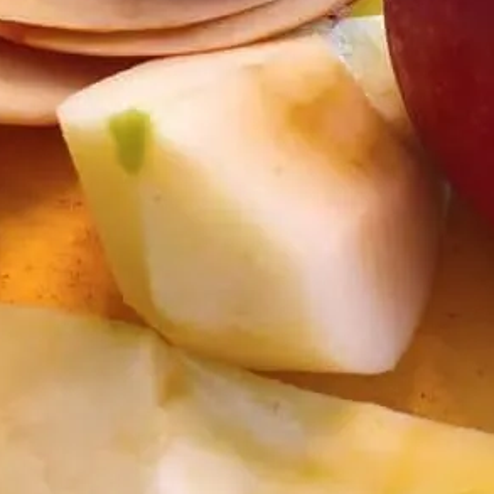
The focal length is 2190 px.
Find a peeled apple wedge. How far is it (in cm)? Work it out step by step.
Location: (258, 206)
Endpoints: (83, 91), (420, 314)
Size in the image = sqrt((420 - 83)^2 + (314 - 91)^2) = 404 px
Physical size ≈ 5.4 cm
Distance = focal length * physical size / size in the image = 2190 * 5.4 / 404 = 29.3 cm
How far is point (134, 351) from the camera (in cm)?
29.4
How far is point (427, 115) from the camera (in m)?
0.306
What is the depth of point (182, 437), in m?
0.286
